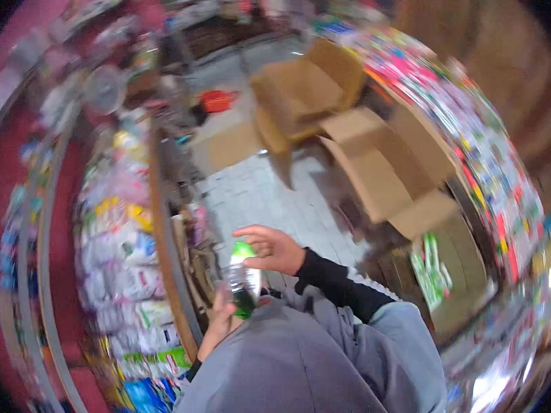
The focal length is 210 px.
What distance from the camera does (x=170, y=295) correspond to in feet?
1.998

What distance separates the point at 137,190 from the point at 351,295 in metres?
0.802

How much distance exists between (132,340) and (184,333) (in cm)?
18.7

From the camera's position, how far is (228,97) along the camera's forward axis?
1.865 m

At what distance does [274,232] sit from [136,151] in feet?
2.507

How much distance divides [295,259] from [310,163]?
3.985 ft

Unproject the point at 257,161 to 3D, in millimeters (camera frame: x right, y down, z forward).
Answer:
(-138, -345, 1607)

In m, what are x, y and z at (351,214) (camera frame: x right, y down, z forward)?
(0.476, 0.052, 1.271)

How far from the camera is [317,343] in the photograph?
0.703 ft

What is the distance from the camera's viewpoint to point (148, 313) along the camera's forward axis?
50.6 cm

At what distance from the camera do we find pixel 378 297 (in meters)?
0.322

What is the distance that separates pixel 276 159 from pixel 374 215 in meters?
0.771

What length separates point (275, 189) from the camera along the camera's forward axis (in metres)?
1.527

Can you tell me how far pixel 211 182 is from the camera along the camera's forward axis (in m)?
1.627

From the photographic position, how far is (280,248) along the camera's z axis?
0.338 meters

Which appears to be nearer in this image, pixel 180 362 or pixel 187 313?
pixel 180 362

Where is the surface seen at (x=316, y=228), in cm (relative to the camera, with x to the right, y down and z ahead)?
(27.0, 14.8, 137.1)

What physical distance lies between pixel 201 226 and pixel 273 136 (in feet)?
2.138

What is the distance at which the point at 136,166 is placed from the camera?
71.9 cm
